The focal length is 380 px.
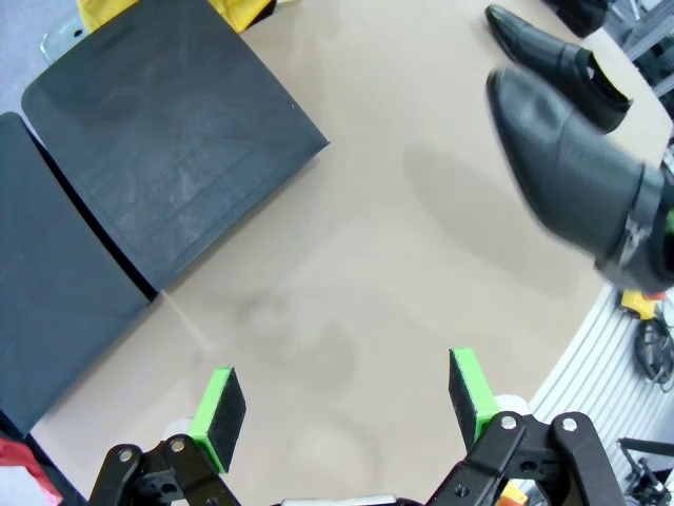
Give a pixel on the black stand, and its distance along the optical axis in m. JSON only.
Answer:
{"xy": [157, 137], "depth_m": 0.309}

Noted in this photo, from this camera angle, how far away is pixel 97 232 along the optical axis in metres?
0.30

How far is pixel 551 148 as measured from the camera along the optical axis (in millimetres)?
247

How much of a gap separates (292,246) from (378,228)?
98 mm

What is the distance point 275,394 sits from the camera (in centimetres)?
37.5

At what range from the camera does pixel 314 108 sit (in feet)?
1.42

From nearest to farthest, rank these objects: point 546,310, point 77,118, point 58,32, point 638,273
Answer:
point 638,273, point 77,118, point 546,310, point 58,32

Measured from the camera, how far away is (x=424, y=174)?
44.3cm

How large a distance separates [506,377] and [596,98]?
1.365 ft

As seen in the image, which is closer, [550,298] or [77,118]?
[77,118]

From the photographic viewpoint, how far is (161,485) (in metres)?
0.09

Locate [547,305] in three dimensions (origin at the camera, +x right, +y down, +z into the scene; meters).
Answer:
(0.271, 0.060, 0.446)

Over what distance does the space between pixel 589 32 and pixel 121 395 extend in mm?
943

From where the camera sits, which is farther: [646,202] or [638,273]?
[638,273]

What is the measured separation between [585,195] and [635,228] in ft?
0.17

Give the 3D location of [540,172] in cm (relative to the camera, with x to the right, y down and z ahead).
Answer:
(15.2, -6.5, 25.6)

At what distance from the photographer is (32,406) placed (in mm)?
271

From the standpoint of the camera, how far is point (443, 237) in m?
0.43
